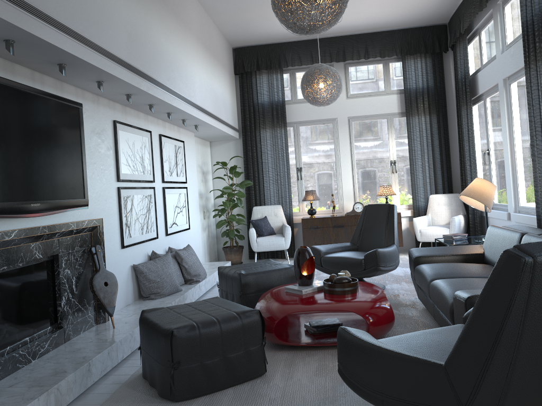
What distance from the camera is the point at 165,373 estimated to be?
7.80 ft

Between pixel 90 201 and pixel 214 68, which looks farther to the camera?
pixel 214 68

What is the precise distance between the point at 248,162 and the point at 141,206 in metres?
3.07

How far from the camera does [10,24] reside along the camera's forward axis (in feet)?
7.13

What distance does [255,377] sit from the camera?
8.44ft

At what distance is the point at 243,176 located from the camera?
737 cm

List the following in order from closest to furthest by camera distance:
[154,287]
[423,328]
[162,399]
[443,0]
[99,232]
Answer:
[162,399], [423,328], [99,232], [154,287], [443,0]

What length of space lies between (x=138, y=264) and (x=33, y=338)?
56.8 inches

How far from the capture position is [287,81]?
731 cm

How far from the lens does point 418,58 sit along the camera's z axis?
693 centimetres

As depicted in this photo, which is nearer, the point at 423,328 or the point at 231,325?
the point at 231,325

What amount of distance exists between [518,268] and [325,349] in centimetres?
186

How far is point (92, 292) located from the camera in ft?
10.6

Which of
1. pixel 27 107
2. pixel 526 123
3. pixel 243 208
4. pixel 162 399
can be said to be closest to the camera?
pixel 162 399

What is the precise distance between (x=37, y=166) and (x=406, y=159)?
5.52m

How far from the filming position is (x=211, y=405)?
7.53 feet

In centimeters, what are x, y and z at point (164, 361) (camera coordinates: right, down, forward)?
(-54, 90, 238)

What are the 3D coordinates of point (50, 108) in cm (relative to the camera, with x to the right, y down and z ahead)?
(-135, -46, 287)

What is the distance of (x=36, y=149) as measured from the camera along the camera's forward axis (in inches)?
107

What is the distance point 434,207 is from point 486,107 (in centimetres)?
159

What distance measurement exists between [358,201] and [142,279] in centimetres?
393

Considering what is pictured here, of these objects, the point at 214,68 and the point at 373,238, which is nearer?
the point at 373,238

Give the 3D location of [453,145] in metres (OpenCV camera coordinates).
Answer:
(2.71, -0.57, 6.95)
